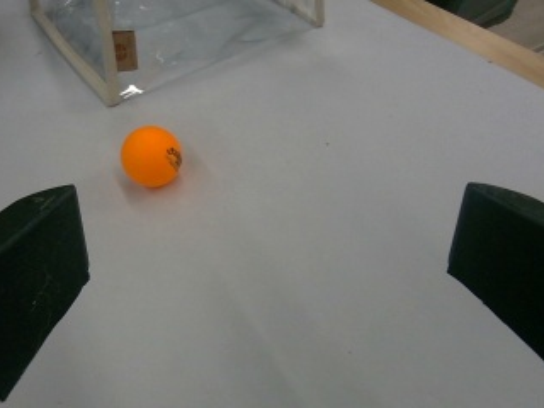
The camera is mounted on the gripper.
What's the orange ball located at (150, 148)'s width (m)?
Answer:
0.038 m
